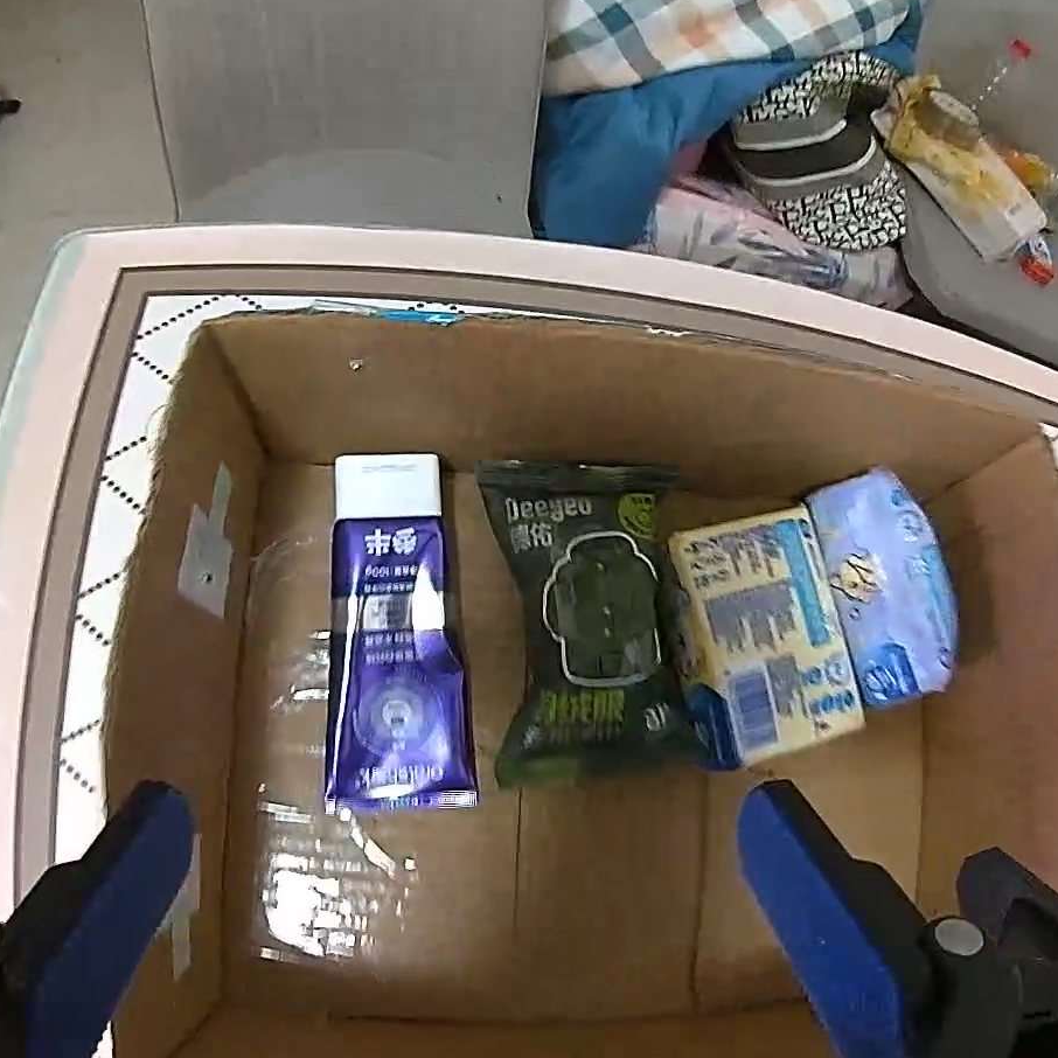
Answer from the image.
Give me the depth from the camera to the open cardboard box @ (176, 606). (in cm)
around 22.3 cm
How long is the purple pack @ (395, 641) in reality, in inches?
around 5.5 in
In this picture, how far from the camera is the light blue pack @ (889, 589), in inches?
around 9.9 in
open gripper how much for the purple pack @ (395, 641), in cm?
around 4.9 cm
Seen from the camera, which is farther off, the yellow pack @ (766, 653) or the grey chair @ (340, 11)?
the grey chair
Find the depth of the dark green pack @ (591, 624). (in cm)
around 25.7 cm
